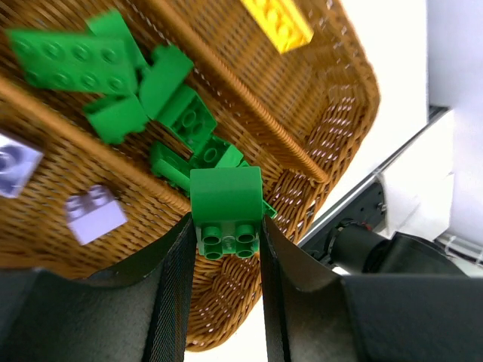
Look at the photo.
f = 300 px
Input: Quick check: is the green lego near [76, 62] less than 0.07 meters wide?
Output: yes
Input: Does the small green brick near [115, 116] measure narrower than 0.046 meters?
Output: yes
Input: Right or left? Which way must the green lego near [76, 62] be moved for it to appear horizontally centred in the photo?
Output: right
